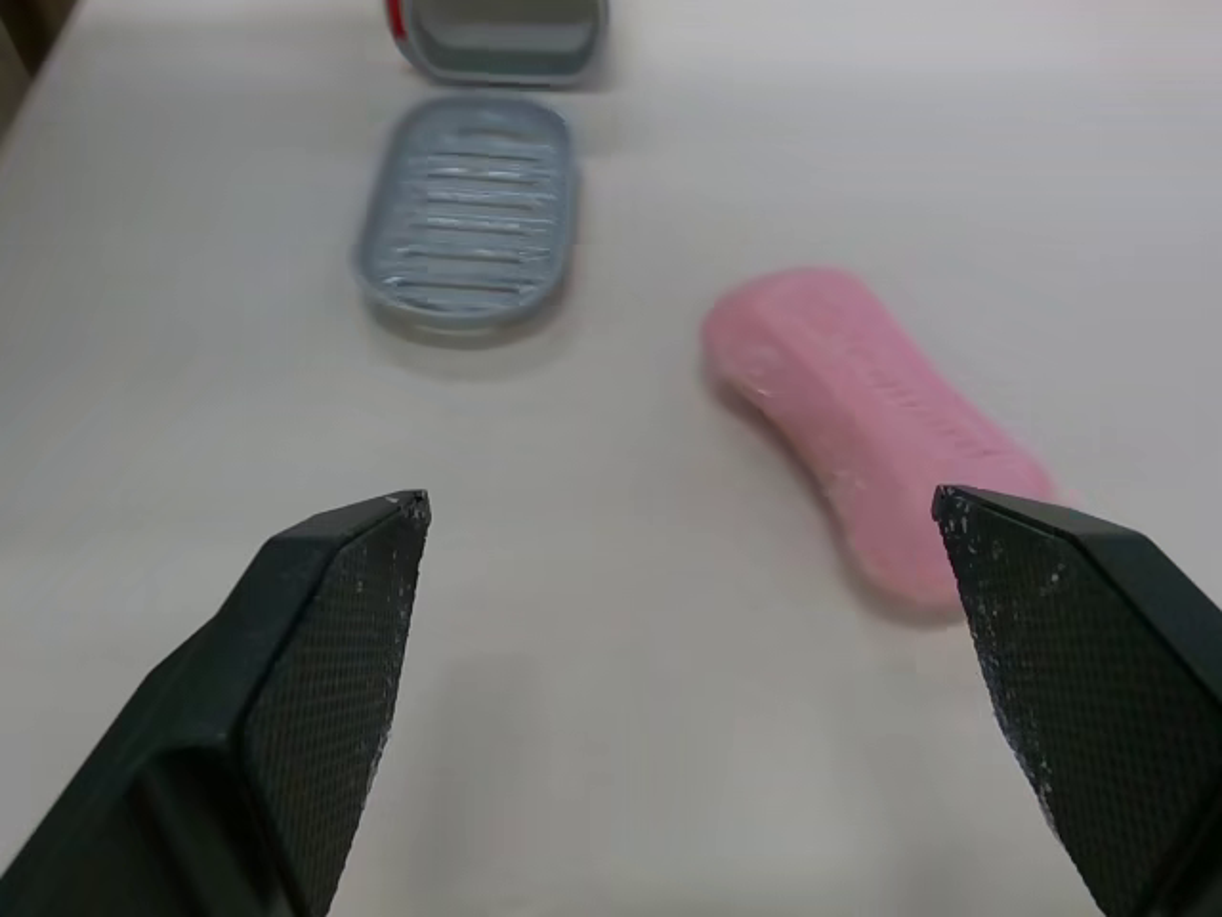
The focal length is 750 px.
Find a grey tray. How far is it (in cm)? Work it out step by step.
Position in the image: (464, 243)
Edges: (368, 207), (572, 221)
Size in pixels = sqrt((572 - 368)**2 + (221 - 207)**2) = 204 px
Actual size ~ 5.9 cm
Distance from the camera = focal length * actual size / size in pixels = 750 * 5.9 / 204 = 21.7 cm
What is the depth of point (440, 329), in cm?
19.5
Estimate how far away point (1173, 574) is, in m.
0.069
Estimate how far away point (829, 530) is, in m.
0.160
